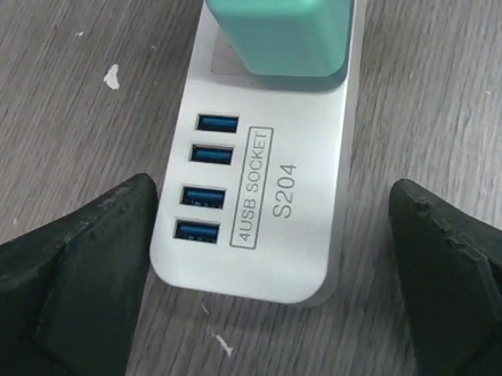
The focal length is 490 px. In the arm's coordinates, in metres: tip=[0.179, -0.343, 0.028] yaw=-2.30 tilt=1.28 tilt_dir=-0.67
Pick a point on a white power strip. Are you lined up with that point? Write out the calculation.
White power strip: at (247, 242)
Where the gripper would land, going straight down: (273, 189)
Offset right in the picture ≈ -0.003 m
Offset up in the picture ≈ -0.019 m
Picture right, in the arm's axes = (cos(yaw), sin(yaw)) = (cos(-2.30), sin(-2.30)) = (-0.666, -0.746)
Picture up, in the arm's axes = (-sin(yaw), cos(yaw)) = (0.746, -0.666)
Move = offset right · picture right + offset up · picture up = -0.003 · (-0.666, -0.746) + (-0.019) · (0.746, -0.666) = (-0.012, 0.015) m
Goal = tip + move = (0.179, -0.343) + (-0.012, 0.015) = (0.167, -0.328) m
Length of the move = √((-0.012)² + 0.015²) = 0.019 m
Lined up (within 0.02 m)? 0.019 < 0.02, so yes
